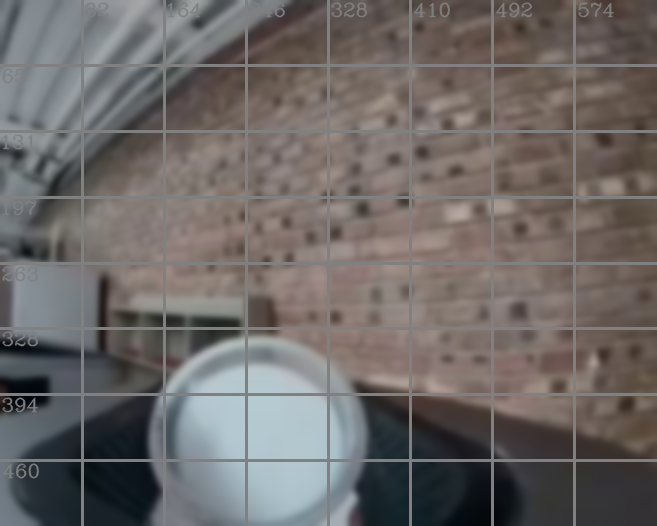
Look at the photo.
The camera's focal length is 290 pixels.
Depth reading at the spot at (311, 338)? 33.0 inches.
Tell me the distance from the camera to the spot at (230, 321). 37.4 inches.
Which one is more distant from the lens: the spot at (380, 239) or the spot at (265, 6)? The spot at (265, 6).
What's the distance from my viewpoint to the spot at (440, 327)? 27.4 inches.
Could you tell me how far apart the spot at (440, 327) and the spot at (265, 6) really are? 53.7 inches.
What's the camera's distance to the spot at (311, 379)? 3.3 inches.
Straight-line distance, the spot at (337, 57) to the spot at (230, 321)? 38.0 inches.
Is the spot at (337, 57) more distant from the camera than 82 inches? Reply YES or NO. NO.
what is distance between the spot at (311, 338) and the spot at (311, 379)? 30.5 inches.
